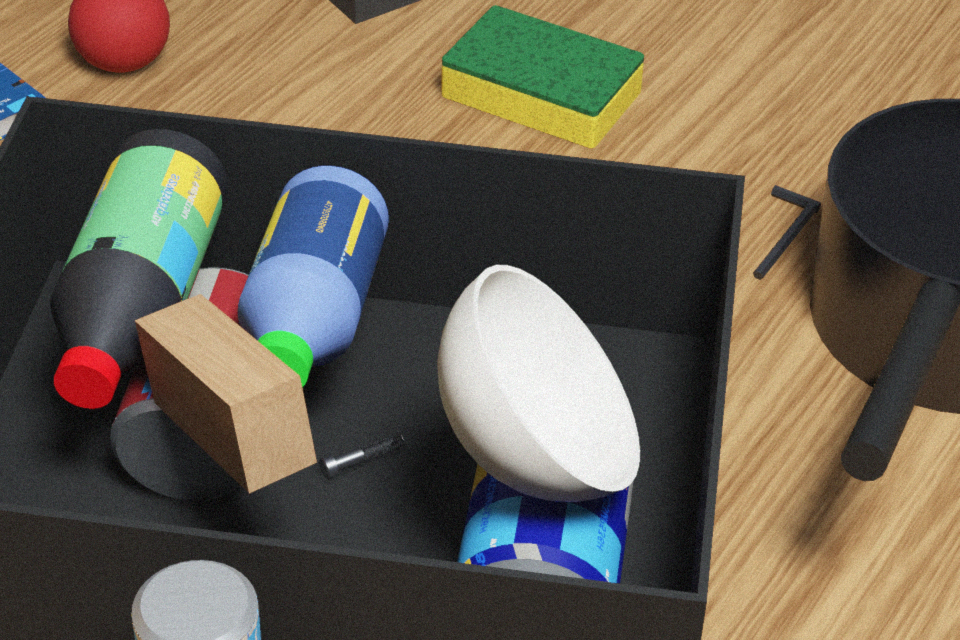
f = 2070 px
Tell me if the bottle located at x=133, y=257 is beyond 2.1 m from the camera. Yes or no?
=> no
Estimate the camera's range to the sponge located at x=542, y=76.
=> 1.33 m
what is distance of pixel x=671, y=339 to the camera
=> 1.19 m
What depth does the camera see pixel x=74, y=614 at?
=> 0.97 m
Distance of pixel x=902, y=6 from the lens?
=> 1.45 m
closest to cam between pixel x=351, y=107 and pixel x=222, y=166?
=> pixel x=222, y=166
